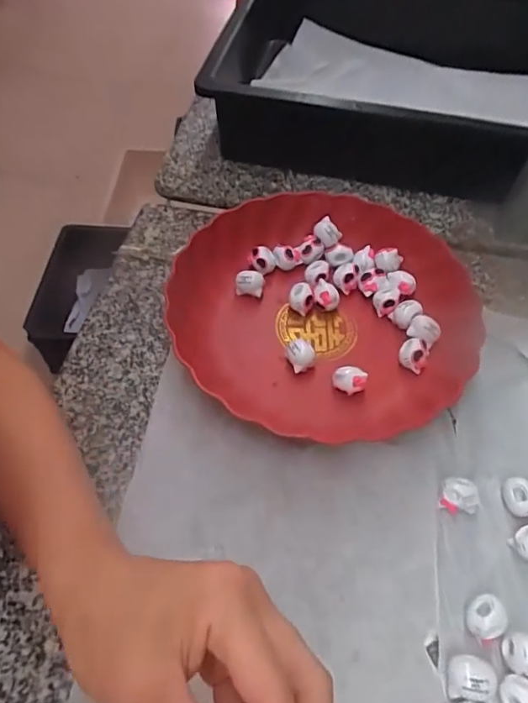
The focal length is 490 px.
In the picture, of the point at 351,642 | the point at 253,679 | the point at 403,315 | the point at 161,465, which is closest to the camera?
the point at 253,679

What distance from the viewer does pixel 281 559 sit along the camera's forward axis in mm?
328

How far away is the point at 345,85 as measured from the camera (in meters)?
0.63

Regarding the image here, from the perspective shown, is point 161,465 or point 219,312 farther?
point 219,312

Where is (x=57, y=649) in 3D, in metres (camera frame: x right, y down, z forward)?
(-0.123, 0.178, 0.296)

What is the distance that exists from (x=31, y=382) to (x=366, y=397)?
247mm

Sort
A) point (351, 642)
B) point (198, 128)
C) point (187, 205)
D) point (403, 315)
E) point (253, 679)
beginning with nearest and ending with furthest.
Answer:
point (253, 679), point (351, 642), point (403, 315), point (187, 205), point (198, 128)

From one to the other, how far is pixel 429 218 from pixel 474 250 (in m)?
0.06

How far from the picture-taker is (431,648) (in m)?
0.30

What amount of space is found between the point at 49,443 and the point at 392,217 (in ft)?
1.13

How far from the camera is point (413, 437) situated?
36.4 centimetres

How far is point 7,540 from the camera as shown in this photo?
328 mm

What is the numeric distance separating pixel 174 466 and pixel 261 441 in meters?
0.07

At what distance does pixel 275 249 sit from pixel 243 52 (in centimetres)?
41.4

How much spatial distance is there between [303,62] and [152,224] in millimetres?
331

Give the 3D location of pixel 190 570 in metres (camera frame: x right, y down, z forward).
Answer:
(-0.030, 0.089, 0.201)

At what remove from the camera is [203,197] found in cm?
52.4

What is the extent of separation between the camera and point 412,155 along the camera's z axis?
555 millimetres

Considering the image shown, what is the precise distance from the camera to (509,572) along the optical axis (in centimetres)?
33.2

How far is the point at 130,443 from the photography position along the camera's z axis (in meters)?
0.37

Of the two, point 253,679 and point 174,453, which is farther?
point 174,453

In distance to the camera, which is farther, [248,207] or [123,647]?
[248,207]

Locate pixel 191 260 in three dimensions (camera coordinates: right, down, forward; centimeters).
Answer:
(-6.1, -7.7, 41.1)
